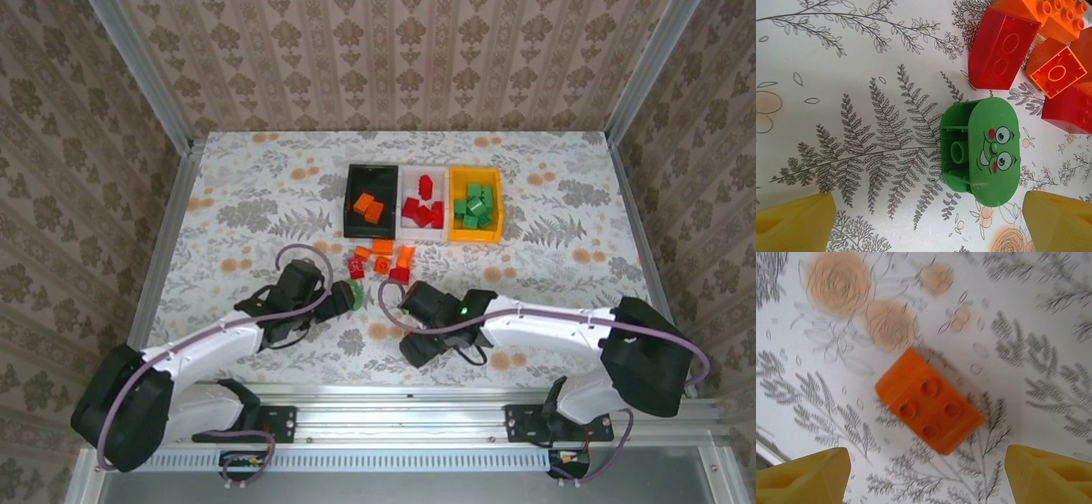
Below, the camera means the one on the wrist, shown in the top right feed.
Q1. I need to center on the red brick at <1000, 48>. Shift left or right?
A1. My answer: right.

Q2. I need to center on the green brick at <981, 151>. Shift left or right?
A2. My answer: right.

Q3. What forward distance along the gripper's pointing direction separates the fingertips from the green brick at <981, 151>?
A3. 2.6 centimeters.

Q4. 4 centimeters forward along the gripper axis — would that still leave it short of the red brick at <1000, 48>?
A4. Yes

